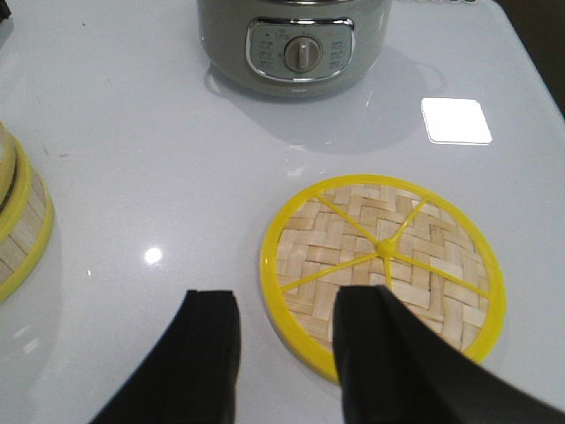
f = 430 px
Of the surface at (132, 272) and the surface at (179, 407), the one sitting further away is the surface at (132, 272).
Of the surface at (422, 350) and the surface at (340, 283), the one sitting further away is the surface at (340, 283).
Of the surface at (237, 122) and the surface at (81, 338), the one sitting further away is the surface at (237, 122).
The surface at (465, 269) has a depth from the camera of 392 mm.
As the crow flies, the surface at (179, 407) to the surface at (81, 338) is 344 mm.
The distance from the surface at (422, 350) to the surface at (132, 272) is 365 mm.
